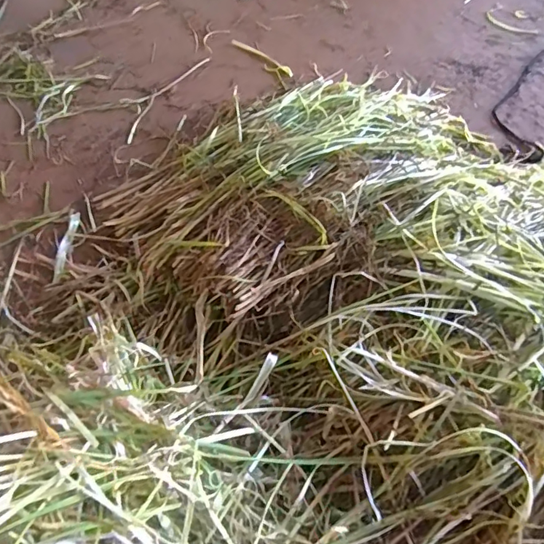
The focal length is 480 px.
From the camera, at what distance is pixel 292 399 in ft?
2.243

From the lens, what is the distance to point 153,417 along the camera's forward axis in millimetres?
617

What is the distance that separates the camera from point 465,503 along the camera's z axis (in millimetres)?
611

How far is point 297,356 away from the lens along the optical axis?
27.53 inches

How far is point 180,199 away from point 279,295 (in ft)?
0.868

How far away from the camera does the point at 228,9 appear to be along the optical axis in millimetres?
1262

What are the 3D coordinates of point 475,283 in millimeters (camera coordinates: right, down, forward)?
(305, 15, 726)

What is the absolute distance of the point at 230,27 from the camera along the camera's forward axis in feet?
3.985

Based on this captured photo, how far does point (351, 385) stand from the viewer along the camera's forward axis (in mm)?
675

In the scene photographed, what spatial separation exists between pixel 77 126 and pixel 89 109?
6.0cm

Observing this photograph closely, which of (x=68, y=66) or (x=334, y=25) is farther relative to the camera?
(x=334, y=25)

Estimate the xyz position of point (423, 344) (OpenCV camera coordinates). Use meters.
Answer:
(0.214, 0.102, 0.688)

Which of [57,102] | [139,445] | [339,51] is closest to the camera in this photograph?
[139,445]

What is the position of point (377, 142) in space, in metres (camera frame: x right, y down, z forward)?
(0.191, -0.236, 0.859)

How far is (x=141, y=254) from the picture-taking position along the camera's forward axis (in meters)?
0.814

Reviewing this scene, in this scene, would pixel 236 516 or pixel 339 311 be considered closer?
pixel 236 516

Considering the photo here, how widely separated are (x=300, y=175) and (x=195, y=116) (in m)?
0.367

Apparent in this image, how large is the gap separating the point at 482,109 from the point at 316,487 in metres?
0.919

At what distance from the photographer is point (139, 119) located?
1.023m

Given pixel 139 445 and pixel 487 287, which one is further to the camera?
pixel 487 287

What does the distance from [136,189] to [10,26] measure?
0.671 meters

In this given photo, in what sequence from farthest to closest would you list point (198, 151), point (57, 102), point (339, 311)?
point (57, 102) → point (198, 151) → point (339, 311)

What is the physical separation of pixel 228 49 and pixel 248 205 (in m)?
0.605
